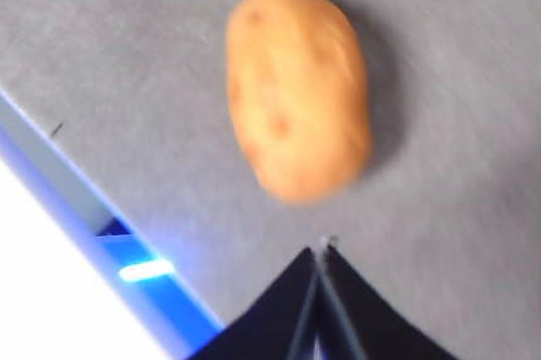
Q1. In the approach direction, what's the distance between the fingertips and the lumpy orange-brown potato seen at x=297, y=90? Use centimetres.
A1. Roughly 10.3 centimetres.

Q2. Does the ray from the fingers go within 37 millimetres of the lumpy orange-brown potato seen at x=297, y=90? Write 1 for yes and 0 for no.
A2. 1

